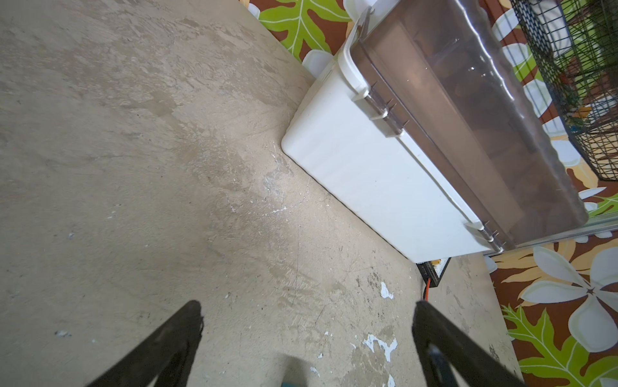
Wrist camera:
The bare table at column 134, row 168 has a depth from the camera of 17 cm.
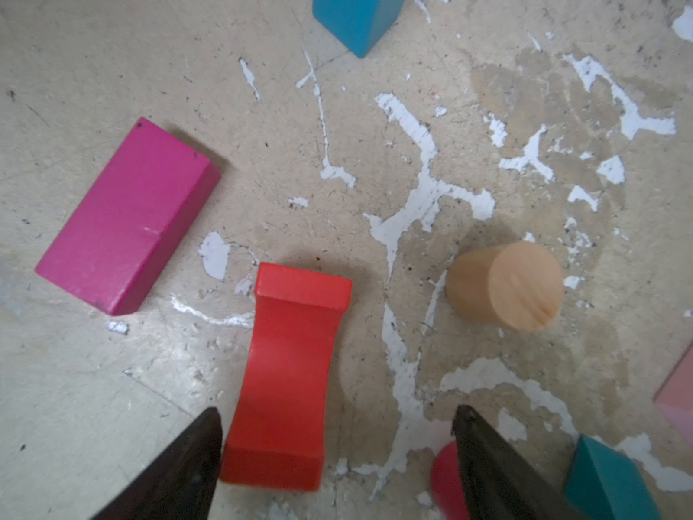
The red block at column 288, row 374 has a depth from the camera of 10 cm.
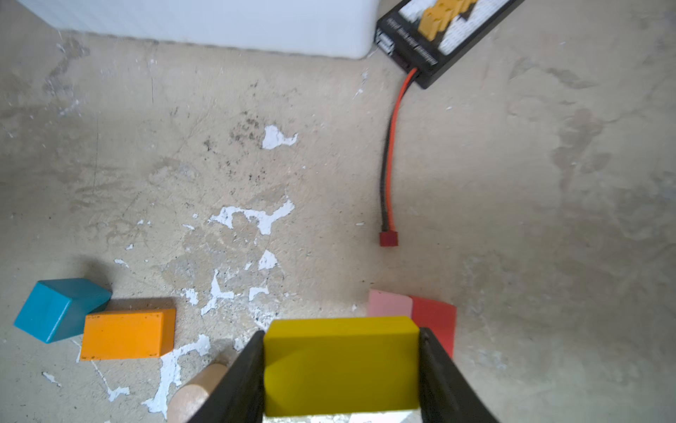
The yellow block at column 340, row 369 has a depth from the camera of 8 cm.
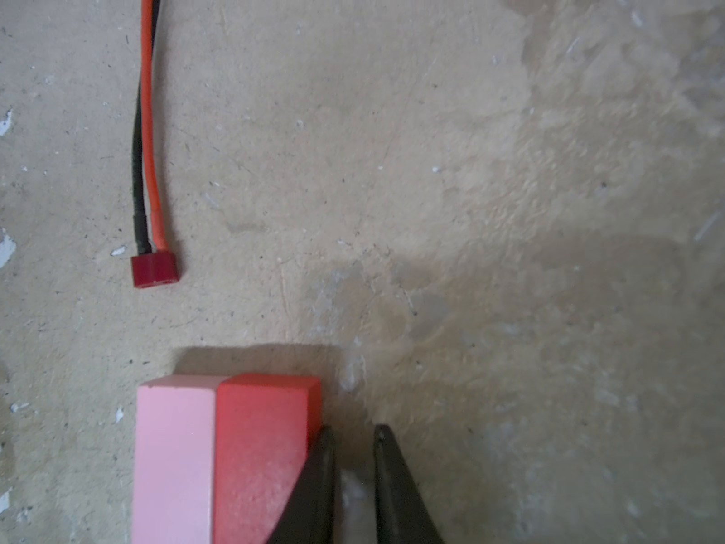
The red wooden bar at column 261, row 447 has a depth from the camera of 9 cm.
